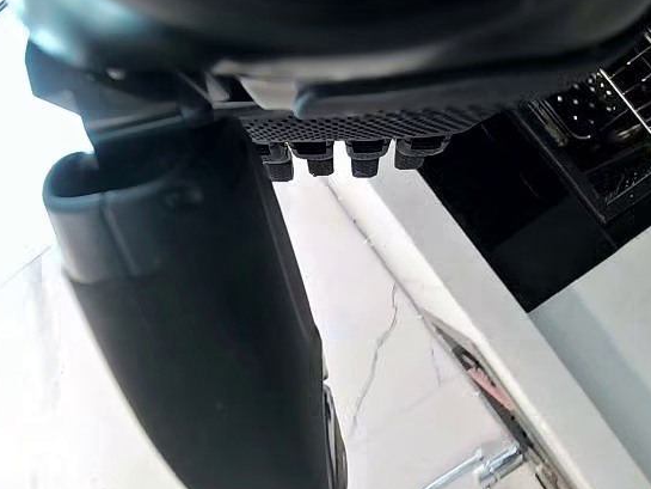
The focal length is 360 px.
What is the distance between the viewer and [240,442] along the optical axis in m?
0.067

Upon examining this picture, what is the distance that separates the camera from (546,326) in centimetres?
30.5

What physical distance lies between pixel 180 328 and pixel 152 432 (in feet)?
0.076

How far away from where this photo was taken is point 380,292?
849 mm

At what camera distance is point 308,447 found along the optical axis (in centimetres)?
7.3

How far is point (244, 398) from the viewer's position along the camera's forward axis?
2.49 inches

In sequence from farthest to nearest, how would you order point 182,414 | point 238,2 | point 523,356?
point 523,356 > point 182,414 > point 238,2

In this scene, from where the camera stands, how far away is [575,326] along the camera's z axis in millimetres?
303

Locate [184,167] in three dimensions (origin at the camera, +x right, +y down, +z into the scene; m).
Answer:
(-0.020, -0.011, 0.052)

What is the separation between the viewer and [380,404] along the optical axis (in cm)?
80.9

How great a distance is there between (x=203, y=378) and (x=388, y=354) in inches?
32.06

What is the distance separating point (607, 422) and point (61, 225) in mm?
382

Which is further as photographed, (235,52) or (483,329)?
(483,329)

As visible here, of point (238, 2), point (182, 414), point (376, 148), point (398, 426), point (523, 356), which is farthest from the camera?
point (398, 426)

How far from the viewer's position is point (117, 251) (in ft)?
0.170

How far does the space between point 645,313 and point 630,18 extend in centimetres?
35.8

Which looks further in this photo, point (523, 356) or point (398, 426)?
point (398, 426)

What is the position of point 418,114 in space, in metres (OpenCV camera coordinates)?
(0.018, -0.025, 0.071)

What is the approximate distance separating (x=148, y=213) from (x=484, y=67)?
0.159 feet

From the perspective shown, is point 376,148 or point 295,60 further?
point 376,148

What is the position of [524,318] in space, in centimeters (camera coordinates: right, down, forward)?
(16.1, 6.0, 29.1)

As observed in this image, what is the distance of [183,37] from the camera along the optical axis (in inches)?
1.74
